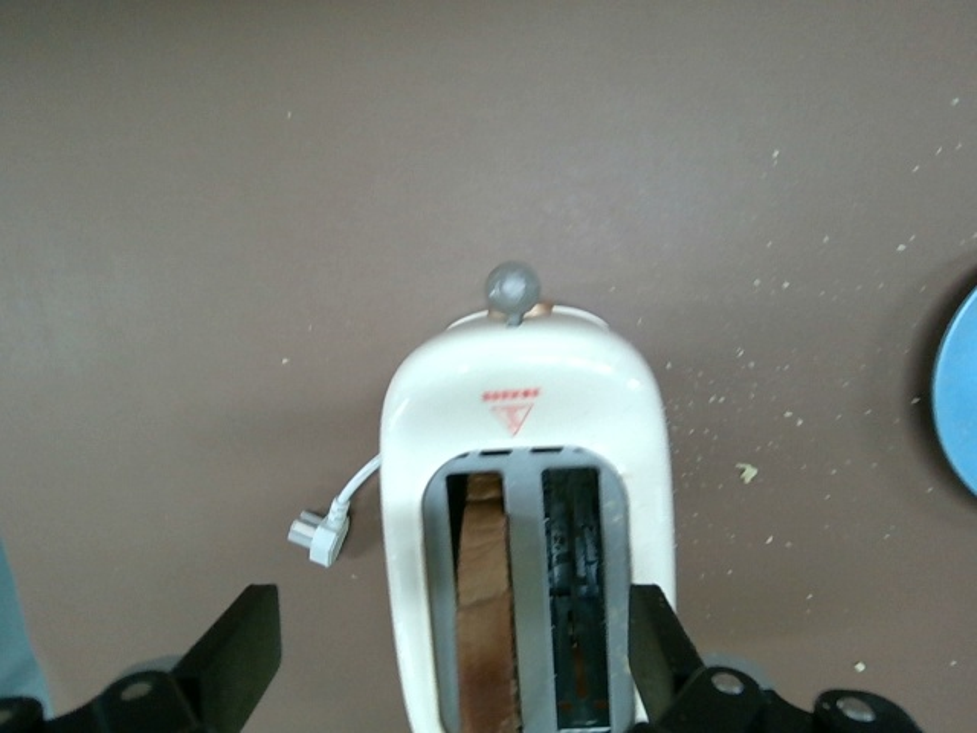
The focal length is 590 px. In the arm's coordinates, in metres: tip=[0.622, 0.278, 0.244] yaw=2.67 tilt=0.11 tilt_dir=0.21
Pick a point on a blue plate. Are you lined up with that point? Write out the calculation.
Blue plate: pixel (954, 374)
Spot straight below the gripper: (492, 470)
Offset right in the picture ≈ 0.289 m
Offset up in the picture ≈ 0.022 m
Picture right, in the arm's axes = (cos(yaw), sin(yaw)) = (cos(2.67), sin(2.67)) = (-0.891, 0.454)
Picture up, in the arm's axes = (-sin(yaw), cos(yaw)) = (-0.454, -0.891)
Move = offset right * picture right + offset up * picture up = 0.289 * (-0.891, 0.454) + 0.022 * (-0.454, -0.891) = (-0.267, 0.112) m
New position = tip + move = (0.622, 0.278) + (-0.267, 0.112) = (0.355, 0.390) m
Length of the move = sqrt((-0.267)^2 + 0.112^2) = 0.290 m
Lined up (within 0.02 m)? 0.290 >= 0.02, so no
